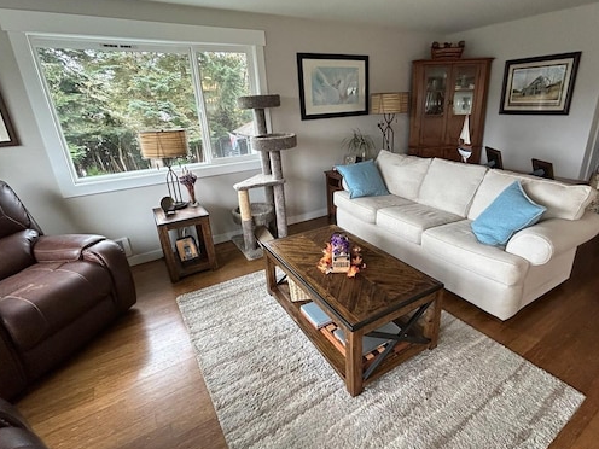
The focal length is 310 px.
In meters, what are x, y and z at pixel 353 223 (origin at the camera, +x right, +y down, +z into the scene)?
(0.56, -0.01, 3.06)

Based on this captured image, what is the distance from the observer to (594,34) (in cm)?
269

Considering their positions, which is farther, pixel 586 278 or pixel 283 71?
pixel 283 71

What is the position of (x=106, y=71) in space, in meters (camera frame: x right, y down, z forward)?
(-1.59, -1.28, 2.71)

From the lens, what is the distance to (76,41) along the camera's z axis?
8.43ft

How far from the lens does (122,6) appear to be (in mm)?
2544

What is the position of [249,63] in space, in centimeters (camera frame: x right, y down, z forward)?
(-49, -165, 317)

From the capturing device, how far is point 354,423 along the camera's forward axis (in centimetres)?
143

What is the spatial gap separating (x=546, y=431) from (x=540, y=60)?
3.70m

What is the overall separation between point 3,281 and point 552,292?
3.63m

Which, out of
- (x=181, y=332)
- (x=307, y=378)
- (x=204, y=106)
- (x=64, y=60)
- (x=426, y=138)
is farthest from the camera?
(x=426, y=138)

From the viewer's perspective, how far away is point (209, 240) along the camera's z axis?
275 centimetres

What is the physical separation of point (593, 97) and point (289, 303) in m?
3.65

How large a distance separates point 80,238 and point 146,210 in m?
0.84

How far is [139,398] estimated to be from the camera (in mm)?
1709

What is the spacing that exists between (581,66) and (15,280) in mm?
5042

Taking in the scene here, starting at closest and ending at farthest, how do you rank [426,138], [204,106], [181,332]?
[181,332] < [204,106] < [426,138]

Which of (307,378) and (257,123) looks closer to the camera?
(307,378)

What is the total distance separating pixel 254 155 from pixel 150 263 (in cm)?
150

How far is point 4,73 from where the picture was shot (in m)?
2.36

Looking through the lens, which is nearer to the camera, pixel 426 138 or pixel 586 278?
pixel 586 278

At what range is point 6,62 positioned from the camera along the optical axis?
2352 millimetres

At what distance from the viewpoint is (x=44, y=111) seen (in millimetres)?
2522
